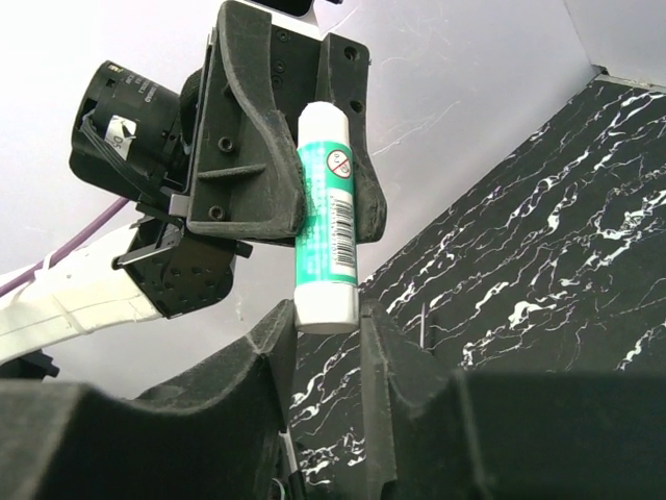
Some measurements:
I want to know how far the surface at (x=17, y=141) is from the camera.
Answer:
~59.0 centimeters
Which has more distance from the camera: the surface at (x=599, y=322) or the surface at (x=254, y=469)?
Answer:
The surface at (x=599, y=322)
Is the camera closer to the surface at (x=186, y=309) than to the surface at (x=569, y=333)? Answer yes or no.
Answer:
Yes
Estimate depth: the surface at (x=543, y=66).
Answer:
~72.3 centimeters
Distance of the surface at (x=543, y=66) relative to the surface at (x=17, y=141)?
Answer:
~77.8 centimeters
